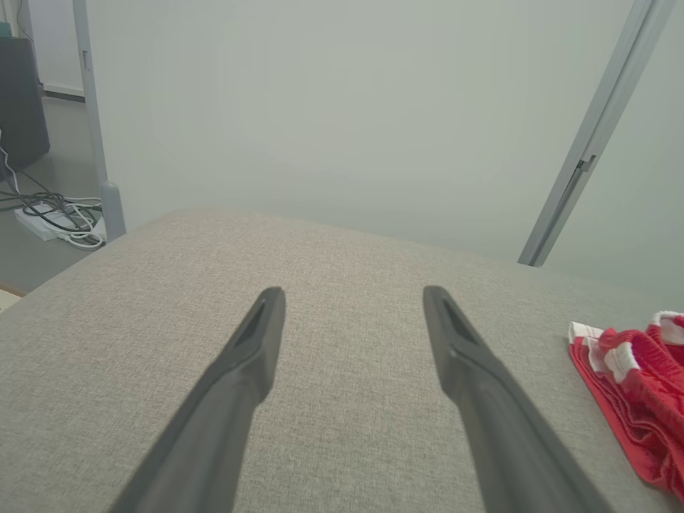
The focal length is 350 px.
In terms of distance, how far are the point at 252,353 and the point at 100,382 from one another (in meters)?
0.21

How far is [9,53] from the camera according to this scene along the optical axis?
1197mm

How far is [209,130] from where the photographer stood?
0.75 metres

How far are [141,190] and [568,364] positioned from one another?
2.981 ft

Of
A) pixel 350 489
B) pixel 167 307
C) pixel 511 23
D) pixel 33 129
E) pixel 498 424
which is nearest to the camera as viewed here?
pixel 498 424

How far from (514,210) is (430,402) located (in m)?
0.64

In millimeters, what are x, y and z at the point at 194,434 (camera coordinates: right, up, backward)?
(-26, -31, -61)

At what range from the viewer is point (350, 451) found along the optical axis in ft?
0.66

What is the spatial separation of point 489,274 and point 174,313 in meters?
0.35

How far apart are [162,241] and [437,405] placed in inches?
13.36

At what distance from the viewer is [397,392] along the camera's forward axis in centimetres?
23.9

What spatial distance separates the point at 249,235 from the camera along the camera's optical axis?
433mm

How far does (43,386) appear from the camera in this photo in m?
0.22

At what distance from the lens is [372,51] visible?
2.140 ft

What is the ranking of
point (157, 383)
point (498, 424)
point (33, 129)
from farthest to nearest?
point (33, 129), point (157, 383), point (498, 424)

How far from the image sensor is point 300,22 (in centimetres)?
64.6

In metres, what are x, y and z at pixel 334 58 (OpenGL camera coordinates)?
(-0.014, 0.371, -0.665)

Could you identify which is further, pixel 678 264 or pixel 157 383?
pixel 678 264

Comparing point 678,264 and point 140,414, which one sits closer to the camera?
point 140,414

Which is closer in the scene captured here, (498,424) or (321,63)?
(498,424)

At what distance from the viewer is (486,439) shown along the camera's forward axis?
2.43 inches

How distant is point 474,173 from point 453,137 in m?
0.09

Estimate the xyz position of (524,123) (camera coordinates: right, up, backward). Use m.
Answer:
(0.359, 0.262, -0.671)
